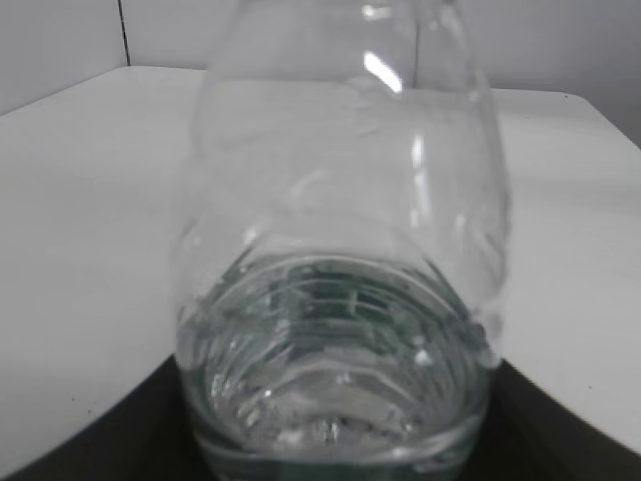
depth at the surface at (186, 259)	0.277 m.
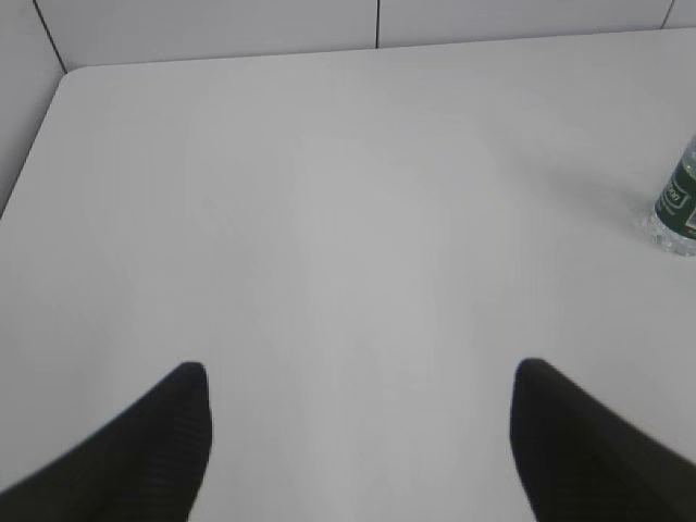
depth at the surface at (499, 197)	0.519 m.
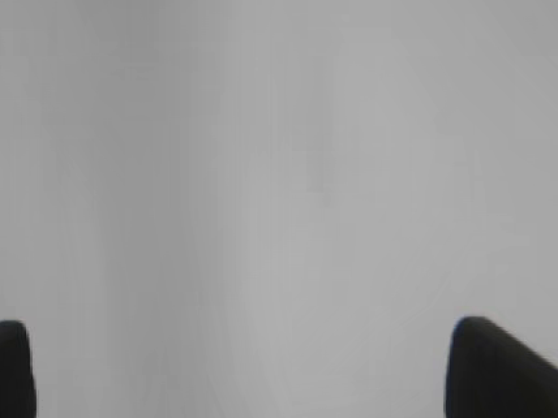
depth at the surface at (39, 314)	0.344 m.
